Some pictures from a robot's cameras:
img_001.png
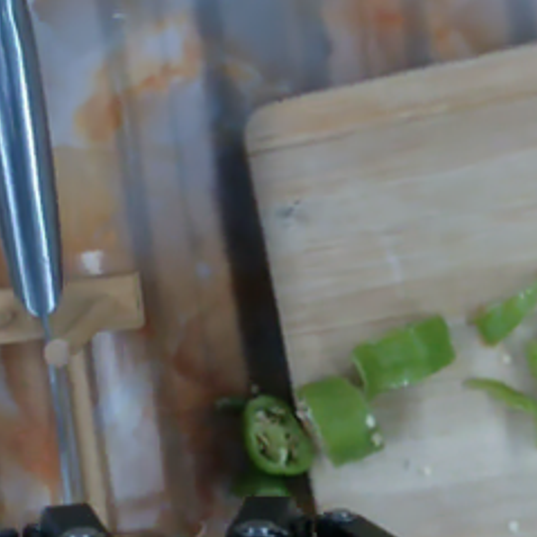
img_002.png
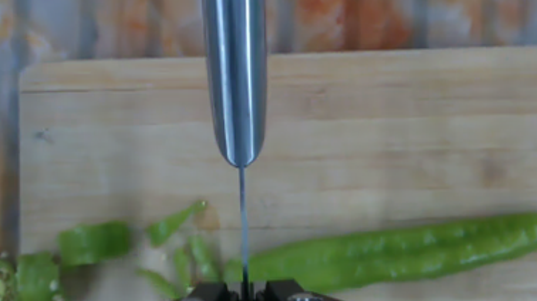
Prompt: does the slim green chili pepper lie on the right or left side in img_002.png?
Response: left

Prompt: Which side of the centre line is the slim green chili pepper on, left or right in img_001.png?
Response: right

